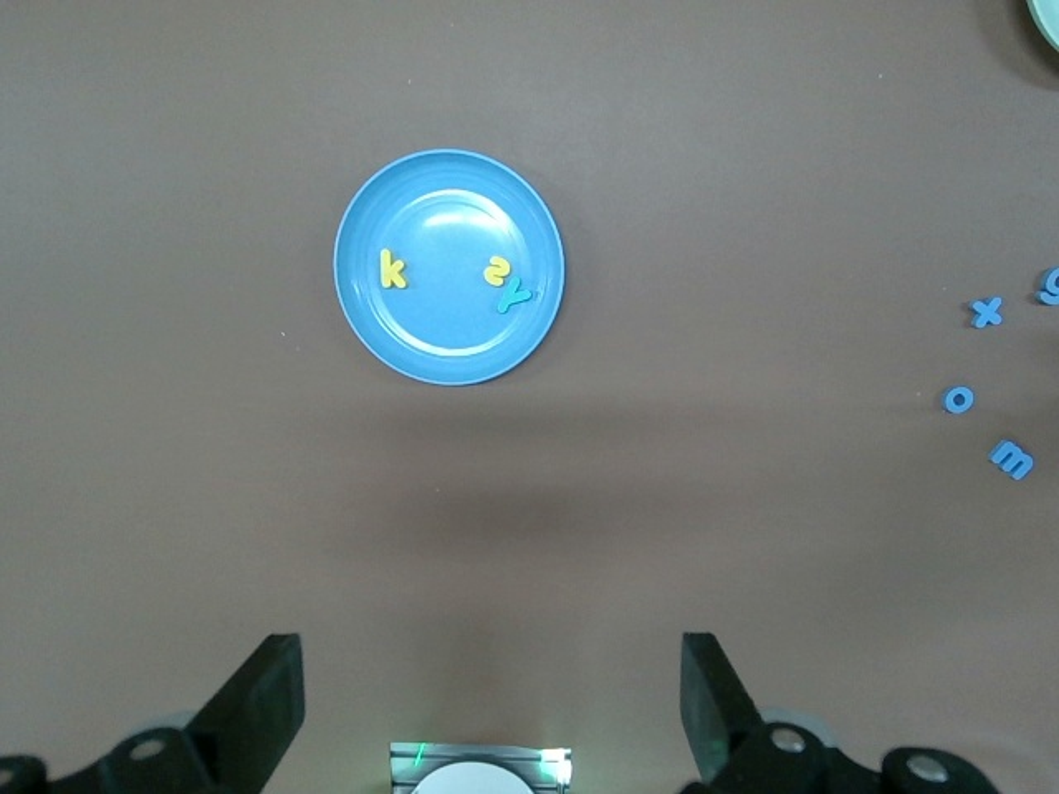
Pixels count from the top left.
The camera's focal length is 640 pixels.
* **the blue plate @ <447, 247> width across:** 8in
